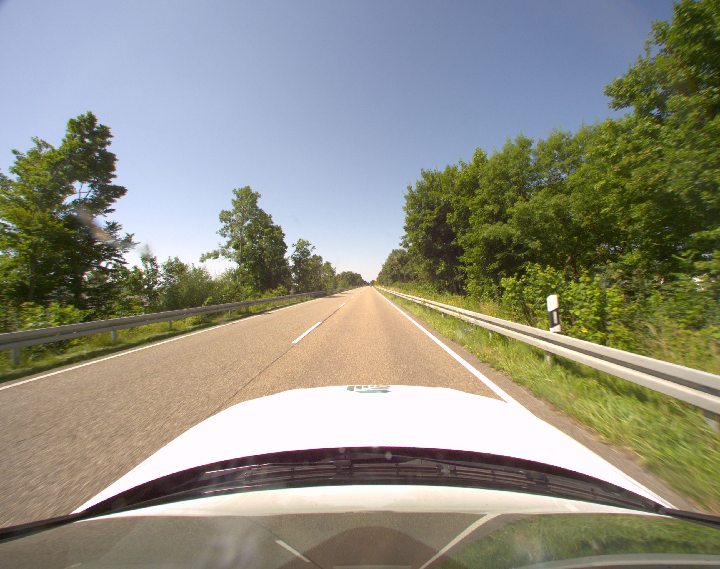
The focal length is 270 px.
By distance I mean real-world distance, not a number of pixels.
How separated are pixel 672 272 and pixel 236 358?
9639 millimetres

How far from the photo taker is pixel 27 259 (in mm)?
13260

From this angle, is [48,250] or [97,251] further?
[97,251]

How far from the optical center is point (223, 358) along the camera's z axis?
5744 millimetres

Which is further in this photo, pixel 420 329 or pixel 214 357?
pixel 420 329

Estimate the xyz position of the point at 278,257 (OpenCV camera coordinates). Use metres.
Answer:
(-11.91, -3.41, 37.14)

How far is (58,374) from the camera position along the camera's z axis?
4.93 m

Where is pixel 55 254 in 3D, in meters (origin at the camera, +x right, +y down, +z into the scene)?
(-14.32, -1.29, 12.46)

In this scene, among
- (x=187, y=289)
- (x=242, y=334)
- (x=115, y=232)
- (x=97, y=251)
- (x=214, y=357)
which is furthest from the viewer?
(x=187, y=289)

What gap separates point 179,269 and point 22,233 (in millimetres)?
10133

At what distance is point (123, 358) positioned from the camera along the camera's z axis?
6030 millimetres

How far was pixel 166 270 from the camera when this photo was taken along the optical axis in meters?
22.9

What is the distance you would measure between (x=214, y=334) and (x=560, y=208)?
55.1 feet

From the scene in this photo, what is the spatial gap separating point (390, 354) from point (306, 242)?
48.2m

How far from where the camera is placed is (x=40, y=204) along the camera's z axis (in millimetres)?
12456

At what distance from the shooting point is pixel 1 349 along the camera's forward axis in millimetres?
4952

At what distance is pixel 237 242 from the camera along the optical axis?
39393 millimetres

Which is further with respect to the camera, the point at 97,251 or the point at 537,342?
the point at 97,251

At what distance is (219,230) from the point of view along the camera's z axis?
116 ft

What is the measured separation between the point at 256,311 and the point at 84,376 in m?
11.8

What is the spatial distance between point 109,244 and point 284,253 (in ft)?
103

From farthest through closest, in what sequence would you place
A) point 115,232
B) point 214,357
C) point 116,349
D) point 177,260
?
point 177,260
point 115,232
point 116,349
point 214,357

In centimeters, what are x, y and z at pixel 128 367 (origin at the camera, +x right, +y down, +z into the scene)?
(-465, 163, 529)
